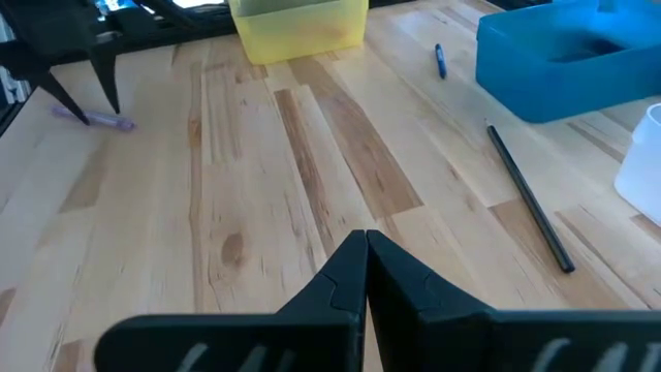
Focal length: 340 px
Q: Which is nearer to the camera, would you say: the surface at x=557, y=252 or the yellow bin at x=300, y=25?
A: the surface at x=557, y=252
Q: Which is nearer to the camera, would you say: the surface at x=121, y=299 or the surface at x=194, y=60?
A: the surface at x=121, y=299
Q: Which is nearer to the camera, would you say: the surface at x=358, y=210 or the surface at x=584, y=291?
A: the surface at x=584, y=291
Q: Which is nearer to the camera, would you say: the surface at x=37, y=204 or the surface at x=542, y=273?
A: the surface at x=542, y=273
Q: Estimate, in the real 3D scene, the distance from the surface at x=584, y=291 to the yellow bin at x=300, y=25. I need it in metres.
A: 0.416m
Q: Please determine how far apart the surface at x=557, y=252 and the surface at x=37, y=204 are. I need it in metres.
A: 0.428m
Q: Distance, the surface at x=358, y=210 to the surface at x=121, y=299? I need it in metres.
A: 0.180m
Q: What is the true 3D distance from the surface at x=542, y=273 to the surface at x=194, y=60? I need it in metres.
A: 0.503m
